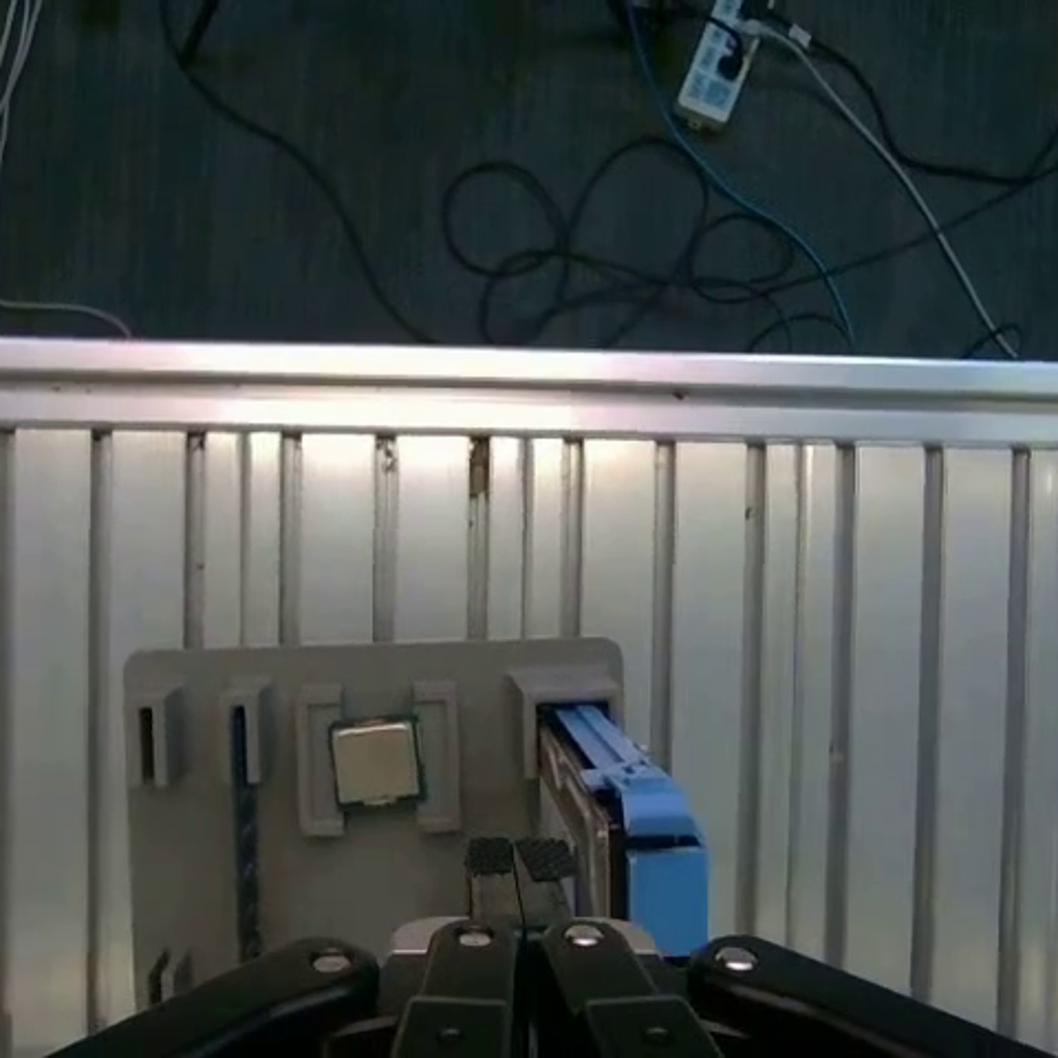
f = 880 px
(1) Is a small leftward camera yaw a good way to centre the gray holder located at 197,719?
Solution: Yes.
(2) Which is horizontally closer to the right edge of the image, the small square chip located at 375,765 or the disk?
Solution: The disk.
